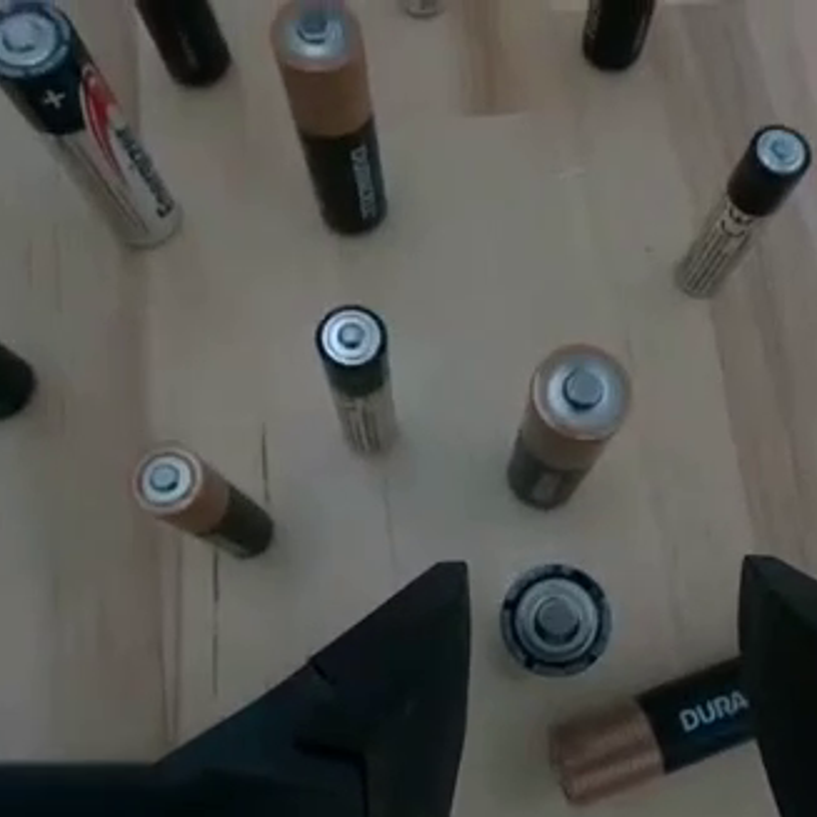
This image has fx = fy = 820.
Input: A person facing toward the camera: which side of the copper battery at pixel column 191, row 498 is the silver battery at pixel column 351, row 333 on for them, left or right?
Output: Left.
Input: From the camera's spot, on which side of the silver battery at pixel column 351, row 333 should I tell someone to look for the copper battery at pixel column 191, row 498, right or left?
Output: Left.
